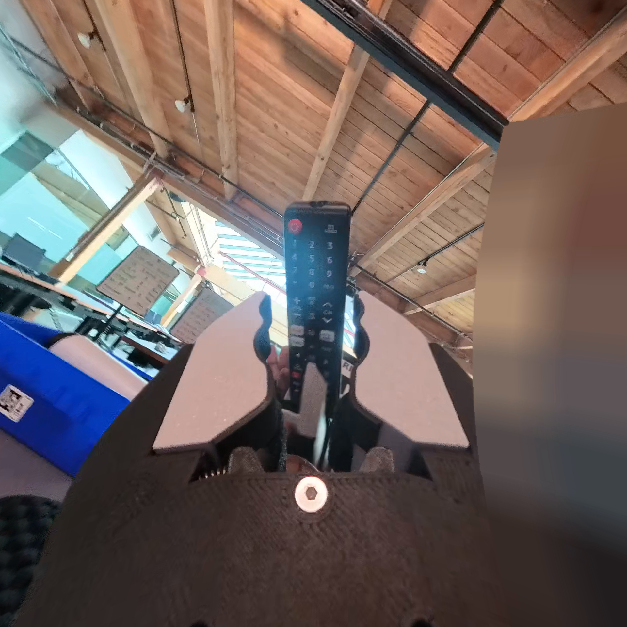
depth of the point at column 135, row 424 0.07 m.
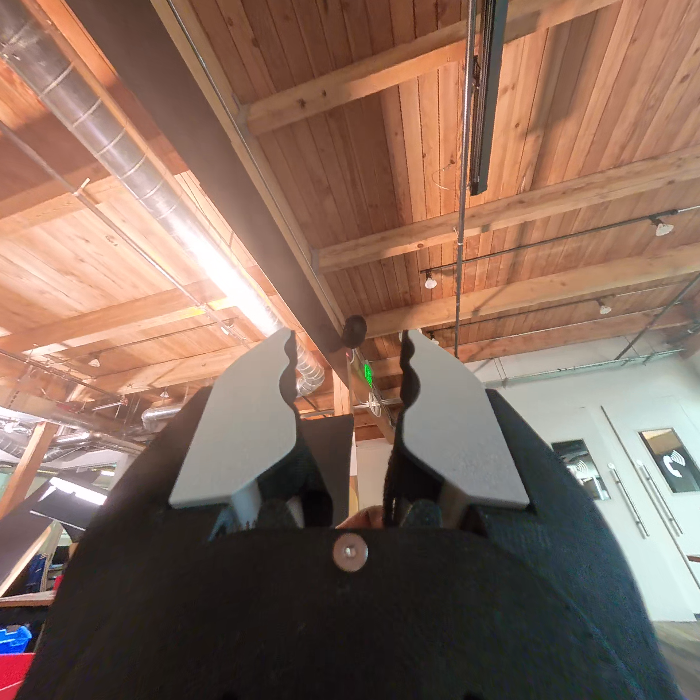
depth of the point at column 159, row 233 2.73 m.
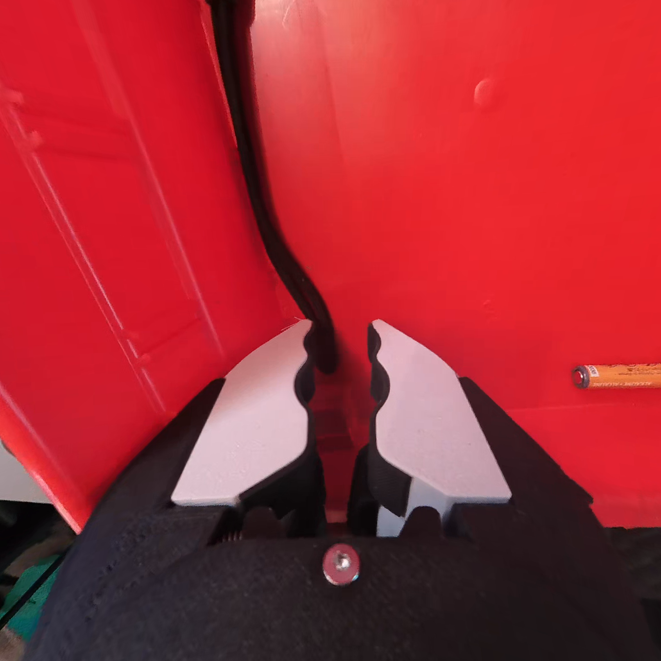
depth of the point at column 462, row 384 0.09 m.
